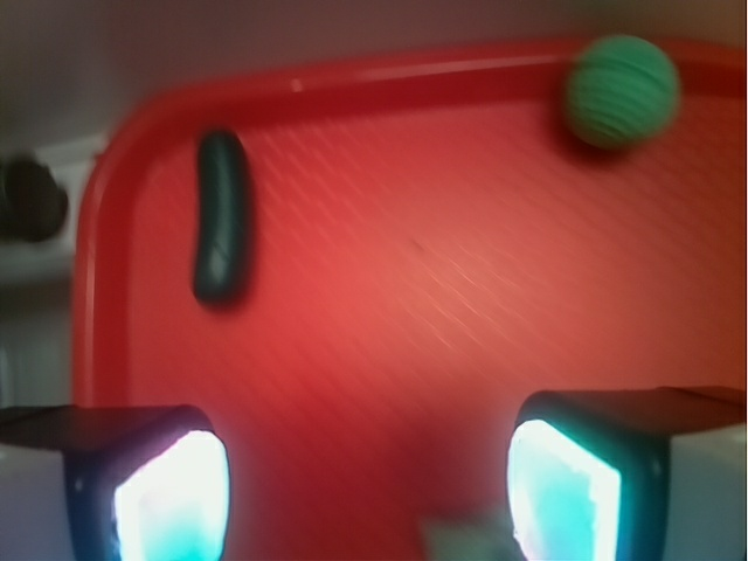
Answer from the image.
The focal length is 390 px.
Jaw opening for the green ball at x=622, y=89?
A. 0.12 m
B. 0.07 m
C. 0.04 m
Answer: C.
I'd like the distance from the camera to the green ball at x=622, y=89.
A. 0.13 m
B. 0.06 m
C. 0.09 m
D. 0.04 m
Answer: A.
